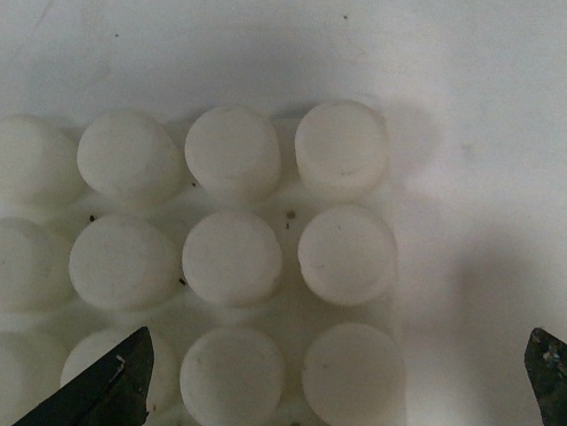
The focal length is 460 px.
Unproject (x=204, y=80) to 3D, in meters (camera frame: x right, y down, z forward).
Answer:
(-0.028, -0.046, 0.164)

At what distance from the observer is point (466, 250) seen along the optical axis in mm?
138

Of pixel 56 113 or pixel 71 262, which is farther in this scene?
pixel 56 113

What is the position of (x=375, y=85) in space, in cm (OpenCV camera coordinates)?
(3.1, -4.3, 15.7)

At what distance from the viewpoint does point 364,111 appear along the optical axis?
123 millimetres

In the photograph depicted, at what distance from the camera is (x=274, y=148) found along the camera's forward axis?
127mm

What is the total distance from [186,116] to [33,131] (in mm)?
48

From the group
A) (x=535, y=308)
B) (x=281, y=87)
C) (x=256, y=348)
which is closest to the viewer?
(x=256, y=348)

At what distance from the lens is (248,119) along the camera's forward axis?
0.13 m

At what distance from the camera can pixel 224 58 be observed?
6.51 inches

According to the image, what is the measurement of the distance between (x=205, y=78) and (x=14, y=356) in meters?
0.11

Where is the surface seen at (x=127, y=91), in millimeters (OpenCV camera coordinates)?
(-56, -43, 166)

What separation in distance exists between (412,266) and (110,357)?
0.09 meters

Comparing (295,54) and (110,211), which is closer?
(110,211)

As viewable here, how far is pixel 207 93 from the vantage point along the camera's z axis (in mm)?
162

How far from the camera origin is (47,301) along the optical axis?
0.13 metres

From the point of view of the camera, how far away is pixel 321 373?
0.11 meters

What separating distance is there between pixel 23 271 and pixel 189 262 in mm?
47

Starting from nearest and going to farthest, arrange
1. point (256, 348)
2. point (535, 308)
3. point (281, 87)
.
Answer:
point (256, 348) < point (535, 308) < point (281, 87)

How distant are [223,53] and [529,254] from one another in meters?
0.12

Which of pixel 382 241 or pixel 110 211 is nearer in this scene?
pixel 382 241

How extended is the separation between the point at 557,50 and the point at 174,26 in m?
0.13

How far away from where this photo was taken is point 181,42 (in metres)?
0.17
